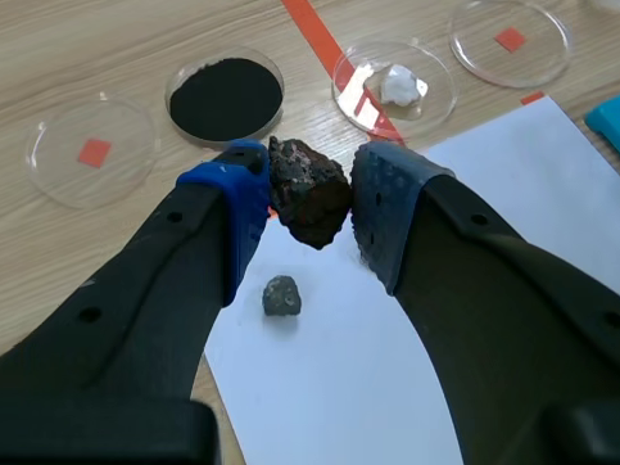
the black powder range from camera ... 37.4 centimetres
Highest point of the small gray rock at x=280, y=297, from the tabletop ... 1.9 centimetres
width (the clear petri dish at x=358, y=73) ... 9.2 centimetres
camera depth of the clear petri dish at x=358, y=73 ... 38.5 centimetres
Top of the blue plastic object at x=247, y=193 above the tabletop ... 20.1 centimetres
